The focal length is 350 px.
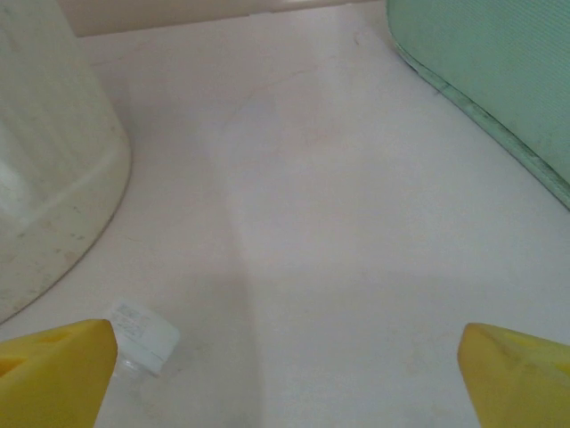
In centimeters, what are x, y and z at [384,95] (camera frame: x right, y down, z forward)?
(7.3, -8.5, 25.1)

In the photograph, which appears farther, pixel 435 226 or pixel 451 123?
pixel 451 123

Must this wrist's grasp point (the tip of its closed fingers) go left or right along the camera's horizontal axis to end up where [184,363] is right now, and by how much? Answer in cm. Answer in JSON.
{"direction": "left", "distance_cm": 4.5}

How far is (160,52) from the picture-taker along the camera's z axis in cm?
34.6

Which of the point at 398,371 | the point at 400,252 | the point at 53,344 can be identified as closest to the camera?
the point at 53,344

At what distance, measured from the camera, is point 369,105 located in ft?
0.811

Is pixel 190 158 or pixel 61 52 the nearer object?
pixel 61 52

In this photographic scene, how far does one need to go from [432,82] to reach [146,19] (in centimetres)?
34.0

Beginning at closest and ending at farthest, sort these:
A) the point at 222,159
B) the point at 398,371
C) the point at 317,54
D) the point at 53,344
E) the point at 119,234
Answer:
the point at 53,344 < the point at 398,371 < the point at 119,234 < the point at 222,159 < the point at 317,54

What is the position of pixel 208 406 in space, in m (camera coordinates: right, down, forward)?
(-0.031, 0.079, 0.142)

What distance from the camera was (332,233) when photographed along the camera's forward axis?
0.185 metres

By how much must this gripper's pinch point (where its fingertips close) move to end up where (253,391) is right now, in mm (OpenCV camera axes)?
(-14, 40, 50)

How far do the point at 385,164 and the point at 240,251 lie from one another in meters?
0.100

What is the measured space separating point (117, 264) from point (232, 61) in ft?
0.687

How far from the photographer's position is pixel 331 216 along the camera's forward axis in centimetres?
19.2

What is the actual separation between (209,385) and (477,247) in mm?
139

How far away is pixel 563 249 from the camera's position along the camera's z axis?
161mm

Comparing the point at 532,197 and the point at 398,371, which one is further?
the point at 532,197

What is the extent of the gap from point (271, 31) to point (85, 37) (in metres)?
0.227

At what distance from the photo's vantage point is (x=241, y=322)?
0.534ft

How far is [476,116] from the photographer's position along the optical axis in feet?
0.702

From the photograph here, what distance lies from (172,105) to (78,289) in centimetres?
16.2

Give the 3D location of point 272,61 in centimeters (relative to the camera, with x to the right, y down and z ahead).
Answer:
(-1.0, -13.4, 30.5)

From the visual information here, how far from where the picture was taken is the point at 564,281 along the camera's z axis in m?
0.152

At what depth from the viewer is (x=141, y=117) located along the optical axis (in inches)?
11.02

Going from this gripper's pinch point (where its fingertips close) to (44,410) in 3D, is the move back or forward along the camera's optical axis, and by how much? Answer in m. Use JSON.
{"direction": "back", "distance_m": 0.026}

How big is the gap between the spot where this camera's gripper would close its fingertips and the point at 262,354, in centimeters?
6.5
